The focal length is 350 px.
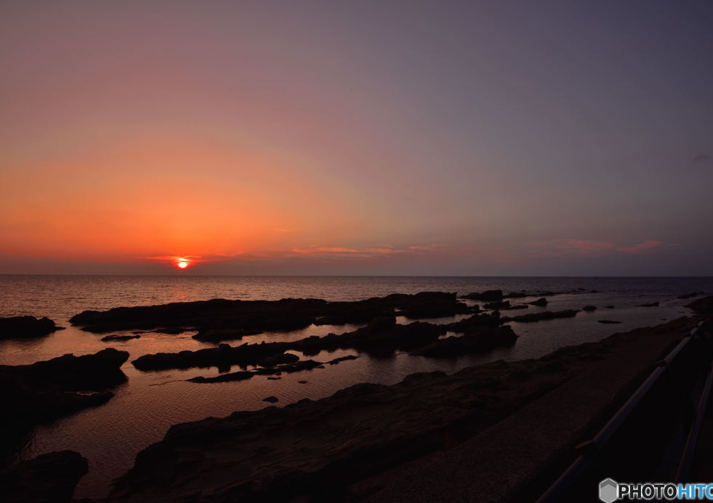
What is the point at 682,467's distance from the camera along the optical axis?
344 centimetres

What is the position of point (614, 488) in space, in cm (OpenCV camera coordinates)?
(187, 173, 259)

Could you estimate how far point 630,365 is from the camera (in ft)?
37.1

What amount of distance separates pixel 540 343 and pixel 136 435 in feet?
93.8

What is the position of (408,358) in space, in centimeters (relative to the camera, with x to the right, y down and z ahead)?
(366, 755, 2475)

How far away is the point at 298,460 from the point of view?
8.01m

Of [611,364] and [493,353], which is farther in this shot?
[493,353]

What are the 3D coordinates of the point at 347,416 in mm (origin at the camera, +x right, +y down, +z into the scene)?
(-295, 5243, 11176)

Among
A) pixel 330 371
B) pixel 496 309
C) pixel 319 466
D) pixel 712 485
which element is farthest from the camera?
pixel 496 309

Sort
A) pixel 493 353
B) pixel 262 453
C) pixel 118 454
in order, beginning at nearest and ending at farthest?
pixel 262 453 < pixel 118 454 < pixel 493 353

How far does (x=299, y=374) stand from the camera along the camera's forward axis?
21103 millimetres

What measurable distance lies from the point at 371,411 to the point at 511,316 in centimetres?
4448

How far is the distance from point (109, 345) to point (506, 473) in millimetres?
35561

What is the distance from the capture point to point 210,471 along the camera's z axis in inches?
333

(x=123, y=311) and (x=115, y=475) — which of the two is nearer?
(x=115, y=475)

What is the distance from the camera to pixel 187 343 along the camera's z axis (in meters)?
32.1

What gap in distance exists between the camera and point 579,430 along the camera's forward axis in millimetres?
6303

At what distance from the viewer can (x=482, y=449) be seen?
5.81m

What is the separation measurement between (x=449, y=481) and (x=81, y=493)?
9.62 meters

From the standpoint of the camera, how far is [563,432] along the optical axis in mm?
6274

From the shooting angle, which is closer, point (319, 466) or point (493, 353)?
point (319, 466)

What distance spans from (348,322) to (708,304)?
5218 cm

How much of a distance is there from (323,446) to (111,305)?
7629cm
